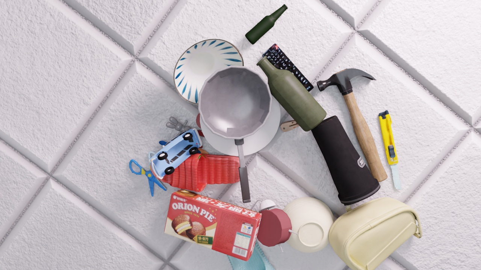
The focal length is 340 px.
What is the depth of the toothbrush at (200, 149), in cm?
91.4
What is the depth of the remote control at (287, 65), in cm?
87.8
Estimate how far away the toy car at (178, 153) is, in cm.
83.9
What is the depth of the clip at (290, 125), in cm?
89.7
